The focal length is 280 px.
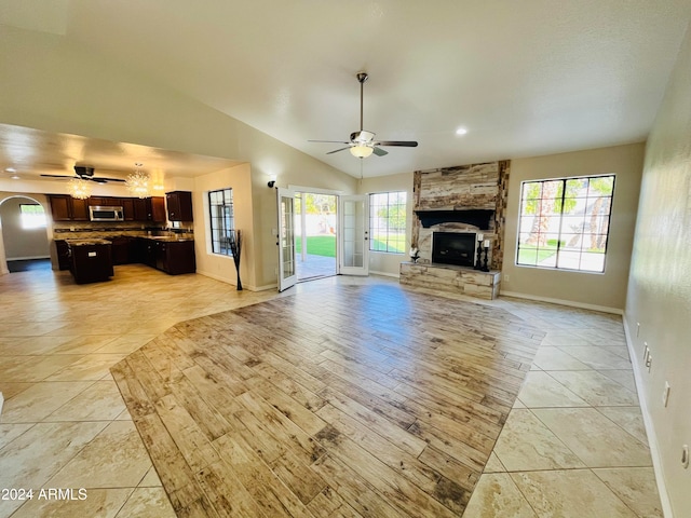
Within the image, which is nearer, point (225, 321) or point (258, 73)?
point (258, 73)

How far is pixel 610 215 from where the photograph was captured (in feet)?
14.6

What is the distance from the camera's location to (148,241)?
27.5ft

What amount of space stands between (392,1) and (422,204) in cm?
458

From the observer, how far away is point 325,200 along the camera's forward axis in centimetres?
1406

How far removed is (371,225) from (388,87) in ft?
14.3

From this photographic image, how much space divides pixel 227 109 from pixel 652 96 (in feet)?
18.2

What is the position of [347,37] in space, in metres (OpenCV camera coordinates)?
(0.02, -2.14, 2.69)

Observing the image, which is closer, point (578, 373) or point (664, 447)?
point (664, 447)

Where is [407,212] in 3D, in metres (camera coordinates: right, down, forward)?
(1.52, -1.15, 6.82)

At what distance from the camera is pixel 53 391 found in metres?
2.46

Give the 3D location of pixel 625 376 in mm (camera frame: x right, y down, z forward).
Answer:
(2738, 1145, 2723)

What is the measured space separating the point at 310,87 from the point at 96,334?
4271mm

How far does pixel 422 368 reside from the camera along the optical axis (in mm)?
2848

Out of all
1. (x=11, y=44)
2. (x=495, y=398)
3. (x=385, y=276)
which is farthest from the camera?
(x=385, y=276)

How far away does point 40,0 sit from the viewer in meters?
2.70

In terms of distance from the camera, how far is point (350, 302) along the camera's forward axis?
5.07m

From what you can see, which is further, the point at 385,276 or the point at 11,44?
the point at 385,276

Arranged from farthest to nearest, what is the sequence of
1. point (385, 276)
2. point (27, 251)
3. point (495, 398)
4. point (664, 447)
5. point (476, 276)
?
1. point (27, 251)
2. point (385, 276)
3. point (476, 276)
4. point (495, 398)
5. point (664, 447)

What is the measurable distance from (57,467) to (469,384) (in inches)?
120

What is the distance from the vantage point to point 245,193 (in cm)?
566

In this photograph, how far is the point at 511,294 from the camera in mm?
5477

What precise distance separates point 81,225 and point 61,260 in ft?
4.25
